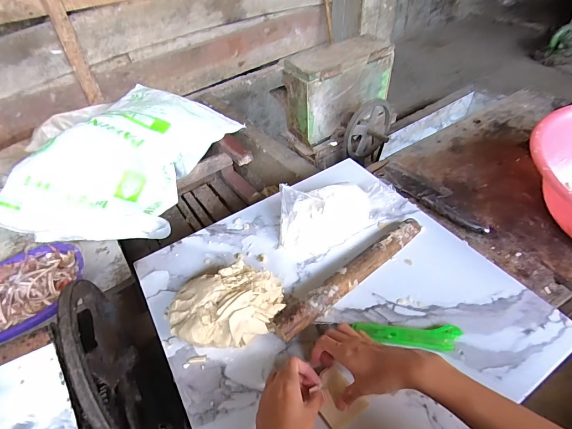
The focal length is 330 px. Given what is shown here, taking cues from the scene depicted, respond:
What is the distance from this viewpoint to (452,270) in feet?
1.722

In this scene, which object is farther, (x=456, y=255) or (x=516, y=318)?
(x=456, y=255)

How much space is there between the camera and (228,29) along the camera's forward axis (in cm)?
153.5

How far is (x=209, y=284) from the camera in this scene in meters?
0.480

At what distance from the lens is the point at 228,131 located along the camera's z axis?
3.656 ft

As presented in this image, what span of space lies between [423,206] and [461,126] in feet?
1.057

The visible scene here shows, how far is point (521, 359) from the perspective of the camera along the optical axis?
42.8 cm

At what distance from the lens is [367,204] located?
0.600 meters

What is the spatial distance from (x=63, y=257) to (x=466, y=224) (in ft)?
2.921

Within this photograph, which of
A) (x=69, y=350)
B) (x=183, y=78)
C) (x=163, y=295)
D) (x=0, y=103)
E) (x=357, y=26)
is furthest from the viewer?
(x=357, y=26)

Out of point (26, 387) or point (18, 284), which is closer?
point (26, 387)

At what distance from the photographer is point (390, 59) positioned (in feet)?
3.464

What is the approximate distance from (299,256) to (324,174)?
0.208 meters

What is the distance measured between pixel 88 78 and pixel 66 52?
0.103 m

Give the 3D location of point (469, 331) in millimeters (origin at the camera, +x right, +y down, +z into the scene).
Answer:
(252, 160, 454)

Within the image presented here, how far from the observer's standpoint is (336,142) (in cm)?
109.0

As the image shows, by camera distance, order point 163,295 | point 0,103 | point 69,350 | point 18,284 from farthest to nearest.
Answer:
point 0,103 > point 18,284 > point 163,295 > point 69,350

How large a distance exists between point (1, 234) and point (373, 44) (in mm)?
1248

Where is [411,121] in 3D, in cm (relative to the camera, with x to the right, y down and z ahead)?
(76.8, -57.1, 202.3)

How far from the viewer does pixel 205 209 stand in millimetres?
1217

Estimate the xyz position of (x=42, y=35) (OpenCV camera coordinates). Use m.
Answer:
(-0.827, -0.610, 1.125)

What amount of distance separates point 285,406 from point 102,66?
140.4 centimetres

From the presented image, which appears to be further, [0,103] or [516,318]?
[0,103]
